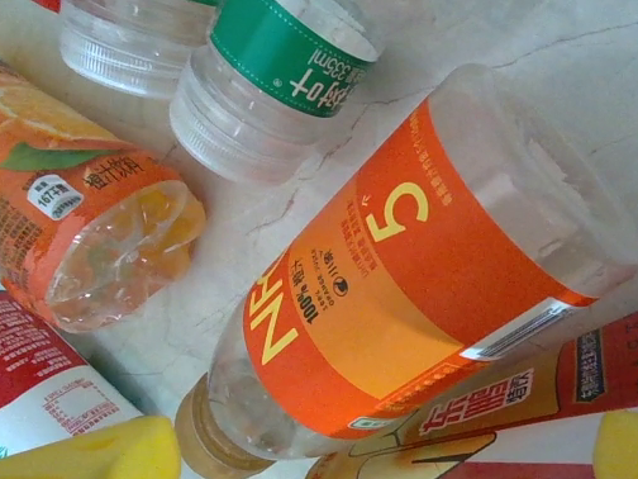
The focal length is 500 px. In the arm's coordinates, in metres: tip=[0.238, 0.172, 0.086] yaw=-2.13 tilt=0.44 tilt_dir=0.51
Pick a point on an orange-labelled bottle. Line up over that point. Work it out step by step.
Orange-labelled bottle: pixel (396, 288)
Where the gripper would land: (418, 390)
Error right in the image ≈ -0.003 m
Error up in the image ≈ 0.025 m
Image right, in the arm's axes = (cos(yaw), sin(yaw)) = (cos(-2.13), sin(-2.13)) = (-0.531, -0.848)
Image up, in the arm's axes = (-sin(yaw), cos(yaw)) = (0.848, -0.531)
Move = error right * image right + error up * image up = -0.003 * (-0.531, -0.848) + 0.025 * (0.848, -0.531) = (0.023, -0.011) m
Target = tip + move = (0.238, 0.172) + (0.023, -0.011) = (0.261, 0.161) m
Length of the move = sqrt(0.023^2 + (-0.011)^2) = 0.025 m
Lined up already (within 0.02 m)? 0.025 >= 0.02, so no
